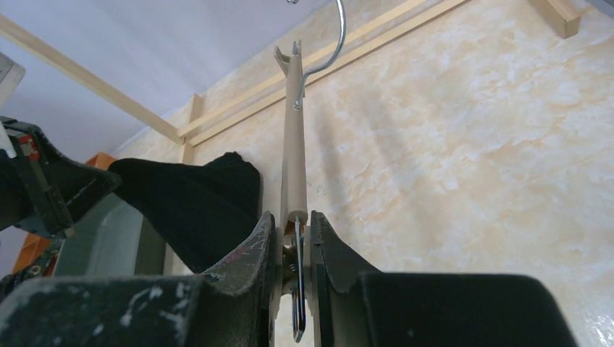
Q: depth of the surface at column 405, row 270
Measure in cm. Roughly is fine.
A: Looks like 31 cm.
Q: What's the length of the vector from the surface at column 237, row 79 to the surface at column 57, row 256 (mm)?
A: I get 530 mm.
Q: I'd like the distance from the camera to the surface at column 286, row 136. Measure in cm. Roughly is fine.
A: It's about 19 cm away.
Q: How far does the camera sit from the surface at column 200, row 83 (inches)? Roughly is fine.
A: Roughly 28 in.
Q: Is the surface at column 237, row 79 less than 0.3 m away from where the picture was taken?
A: No.
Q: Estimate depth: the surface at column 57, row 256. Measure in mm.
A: Maybe 650 mm.
